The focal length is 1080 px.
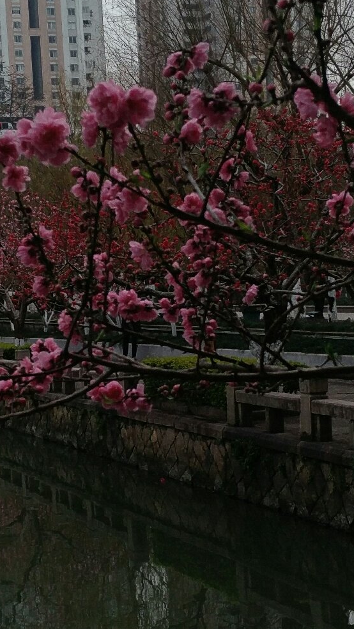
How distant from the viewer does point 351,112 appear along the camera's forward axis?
394cm

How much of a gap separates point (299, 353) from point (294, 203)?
3577mm

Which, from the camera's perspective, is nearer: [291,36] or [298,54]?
[291,36]

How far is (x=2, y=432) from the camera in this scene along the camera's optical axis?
20.2m

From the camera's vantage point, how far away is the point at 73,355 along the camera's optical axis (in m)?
3.75

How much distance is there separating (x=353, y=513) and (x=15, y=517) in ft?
15.7

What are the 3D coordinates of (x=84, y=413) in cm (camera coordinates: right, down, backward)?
(-146, 155, -1693)

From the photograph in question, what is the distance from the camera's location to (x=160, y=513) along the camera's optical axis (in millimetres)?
12743

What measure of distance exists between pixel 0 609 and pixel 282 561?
2684mm

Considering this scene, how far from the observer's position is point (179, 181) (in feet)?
13.6

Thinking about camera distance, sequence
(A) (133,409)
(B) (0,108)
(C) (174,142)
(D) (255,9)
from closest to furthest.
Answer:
(C) (174,142)
(A) (133,409)
(D) (255,9)
(B) (0,108)

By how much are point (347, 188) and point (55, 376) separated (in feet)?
4.49

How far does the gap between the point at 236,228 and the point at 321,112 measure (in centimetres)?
82

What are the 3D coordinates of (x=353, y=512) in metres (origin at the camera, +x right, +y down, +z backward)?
(1.66, 1.87, -10.25)

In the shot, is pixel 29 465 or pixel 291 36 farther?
pixel 29 465

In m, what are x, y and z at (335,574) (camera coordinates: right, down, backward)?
(1.40, 2.31, -9.64)

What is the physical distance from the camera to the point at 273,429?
11.9 m

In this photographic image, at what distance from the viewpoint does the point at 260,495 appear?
1194 cm

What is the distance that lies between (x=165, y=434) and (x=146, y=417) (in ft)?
1.81

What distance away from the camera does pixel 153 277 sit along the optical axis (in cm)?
711

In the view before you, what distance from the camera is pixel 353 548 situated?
10032 millimetres

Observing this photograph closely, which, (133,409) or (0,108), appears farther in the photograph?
(0,108)

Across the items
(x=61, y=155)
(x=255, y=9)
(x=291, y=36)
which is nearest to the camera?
(x=291, y=36)
